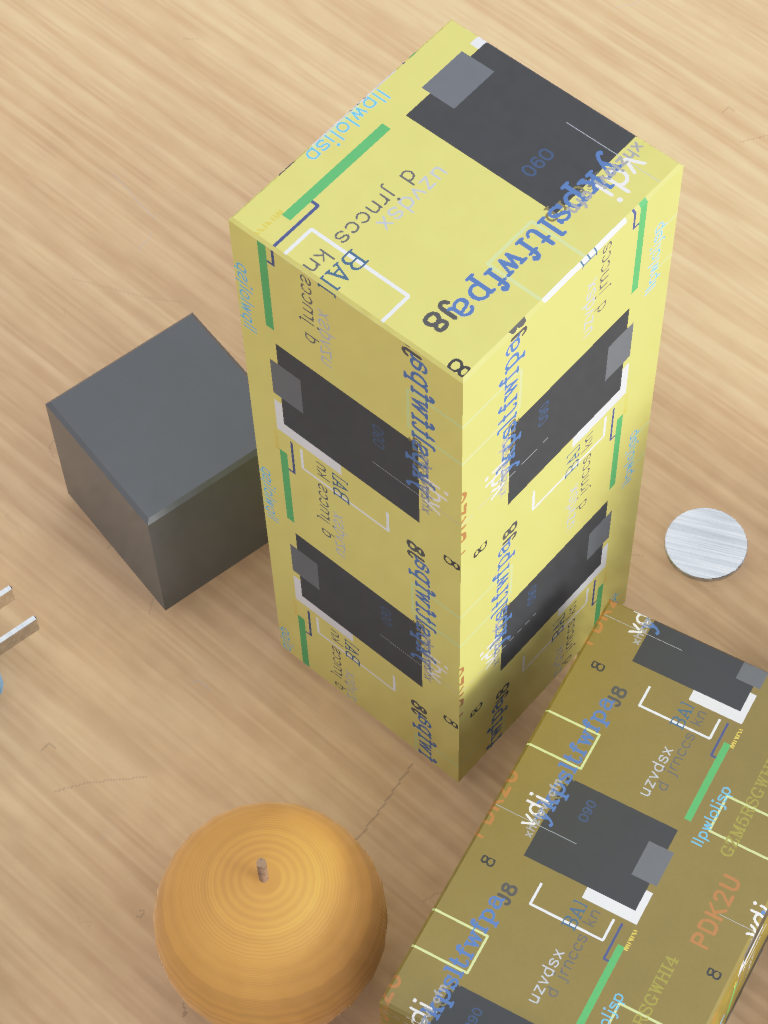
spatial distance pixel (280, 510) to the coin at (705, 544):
151 mm
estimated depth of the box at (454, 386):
511 mm
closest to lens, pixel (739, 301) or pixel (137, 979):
pixel (137, 979)
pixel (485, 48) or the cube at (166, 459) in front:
pixel (485, 48)
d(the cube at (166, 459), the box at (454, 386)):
184 mm
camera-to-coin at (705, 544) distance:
717 mm
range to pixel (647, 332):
583 mm
